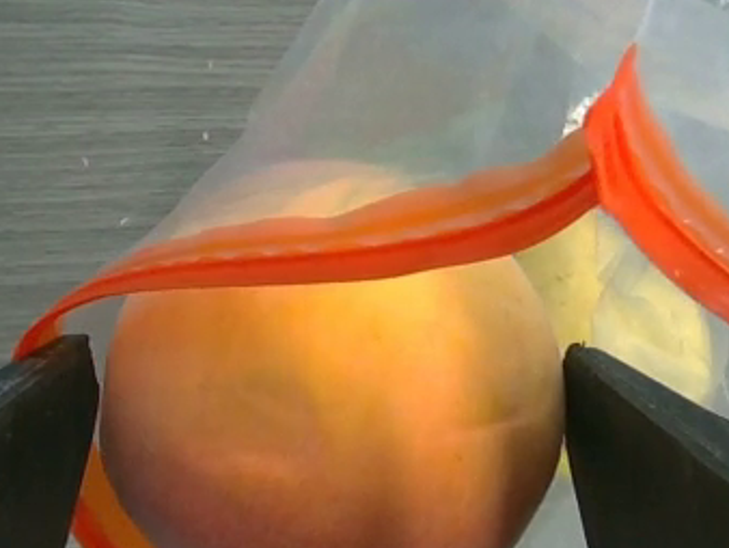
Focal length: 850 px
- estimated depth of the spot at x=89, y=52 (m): 0.29
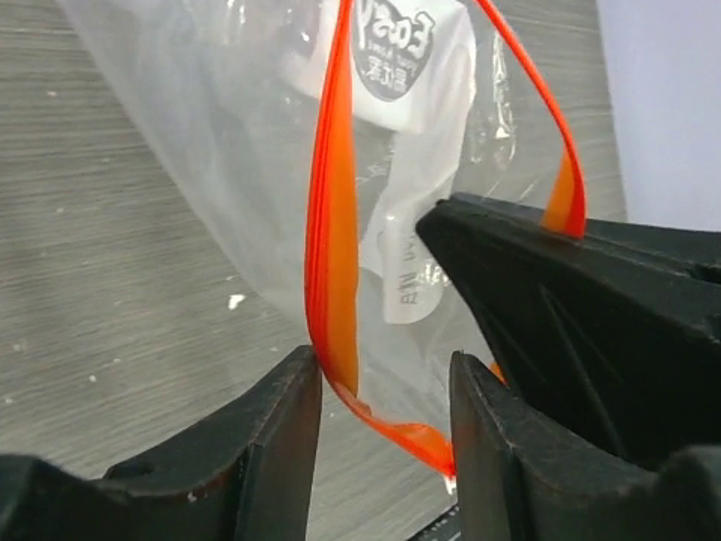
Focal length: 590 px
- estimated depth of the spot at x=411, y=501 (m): 0.41
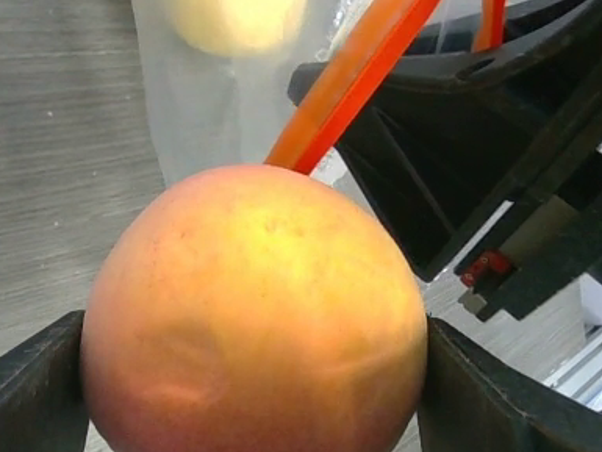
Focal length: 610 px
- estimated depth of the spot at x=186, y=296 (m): 0.11
